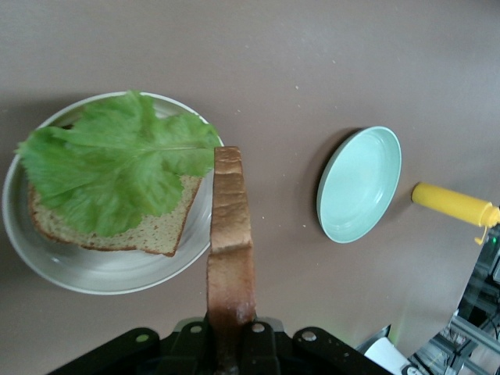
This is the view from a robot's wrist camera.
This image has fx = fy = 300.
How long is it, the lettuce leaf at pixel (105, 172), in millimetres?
148 mm
